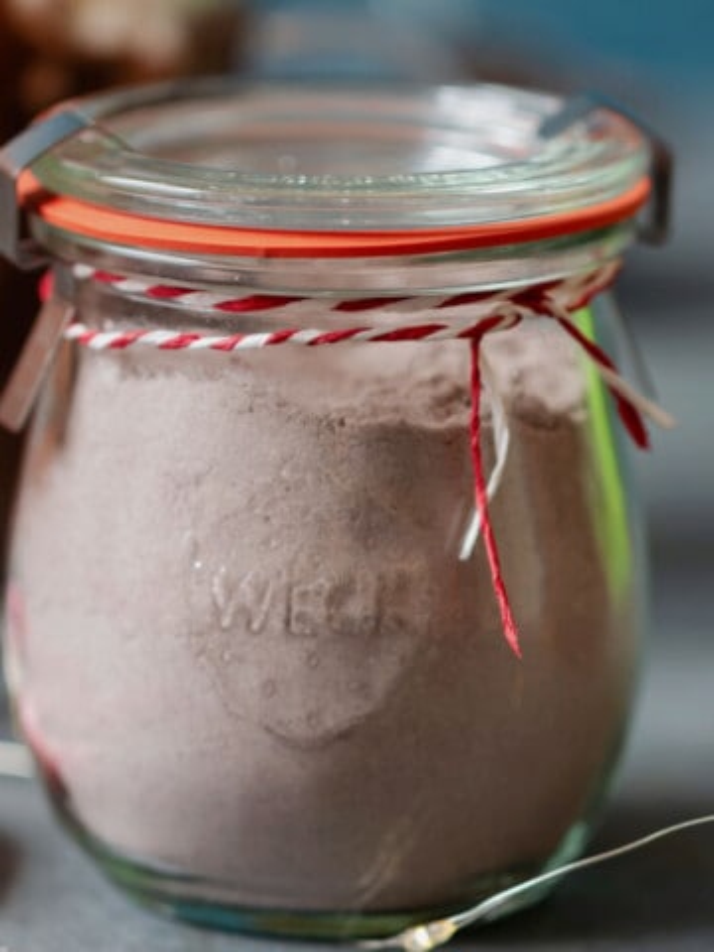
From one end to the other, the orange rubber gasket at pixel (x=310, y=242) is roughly 0.062 meters.
